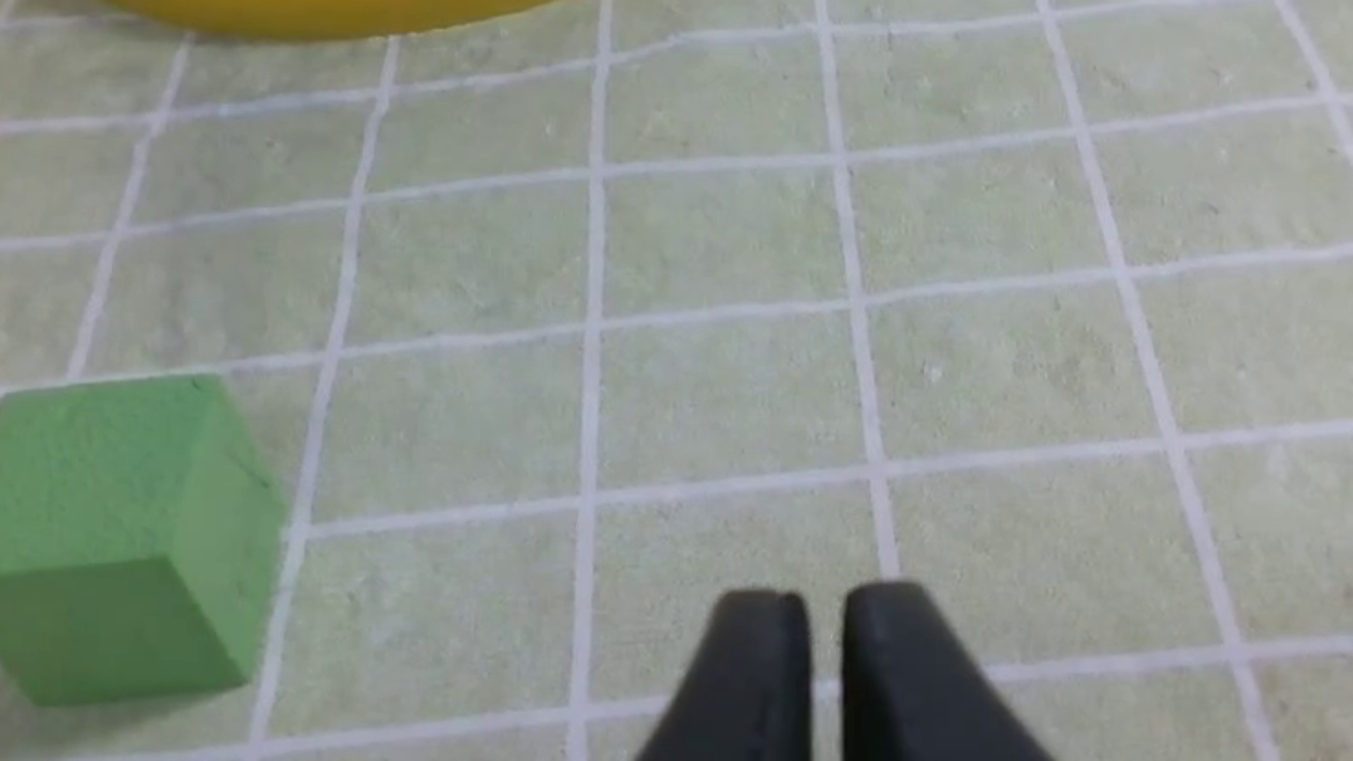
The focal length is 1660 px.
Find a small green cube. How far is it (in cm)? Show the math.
Position in the image: (116, 532)
Edges: (94, 383), (126, 699)
Apparent size = √((126 − 94)² + (699 − 383)²) = 318 px
Real size ≈ 4.9 cm
Depth = focal length × real size / apparent size = 1660 × 4.9 / 318 = 25.6 cm
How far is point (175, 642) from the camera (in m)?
0.248
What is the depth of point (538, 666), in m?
0.255
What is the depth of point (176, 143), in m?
0.357
